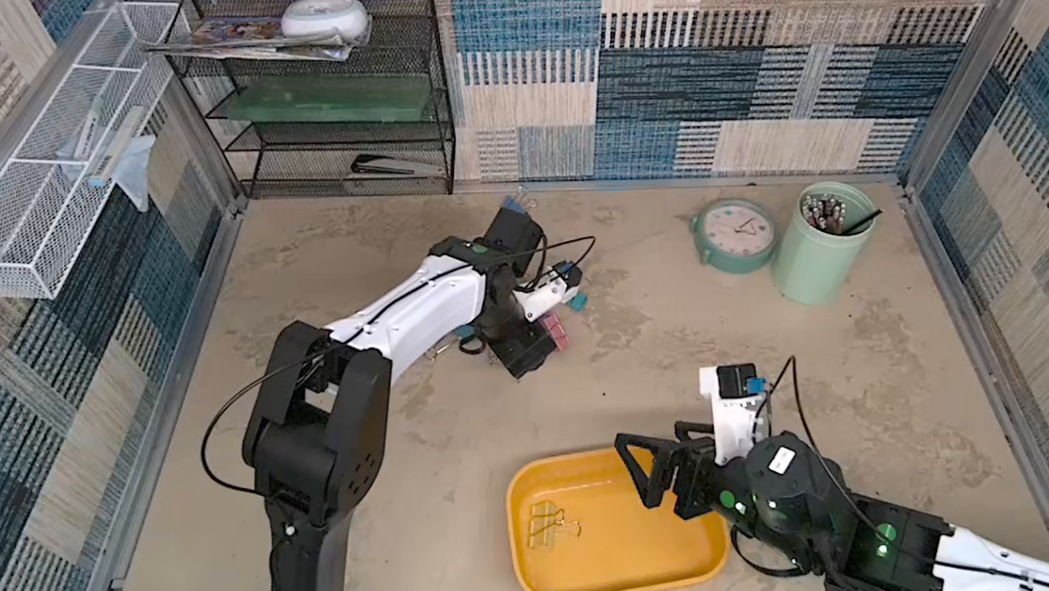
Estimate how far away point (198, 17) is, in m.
0.956
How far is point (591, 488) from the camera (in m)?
0.893
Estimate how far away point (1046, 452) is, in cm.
96.2
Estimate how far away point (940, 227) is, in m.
1.203
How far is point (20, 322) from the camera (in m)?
0.773
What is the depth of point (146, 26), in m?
0.968
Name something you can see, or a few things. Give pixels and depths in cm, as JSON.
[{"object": "magazines on shelf top", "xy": [252, 36], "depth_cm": 93.3}, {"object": "black mesh desk shelf", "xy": [337, 90], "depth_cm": 109.3}, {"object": "mint green pen cup", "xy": [814, 267], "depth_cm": 103.3}, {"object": "white round tape dispenser", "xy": [315, 19], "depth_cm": 91.0}, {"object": "pens in cup", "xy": [830, 215], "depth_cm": 95.1}, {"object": "mint green alarm clock", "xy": [729, 236], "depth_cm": 112.5}]
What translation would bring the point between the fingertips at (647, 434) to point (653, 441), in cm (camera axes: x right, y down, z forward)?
-0.6, -1.5, -8.8
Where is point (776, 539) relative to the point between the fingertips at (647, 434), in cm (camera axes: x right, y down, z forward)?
9.1, 5.4, -14.4
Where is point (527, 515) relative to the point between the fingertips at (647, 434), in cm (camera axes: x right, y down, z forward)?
-13.0, 12.7, 11.2
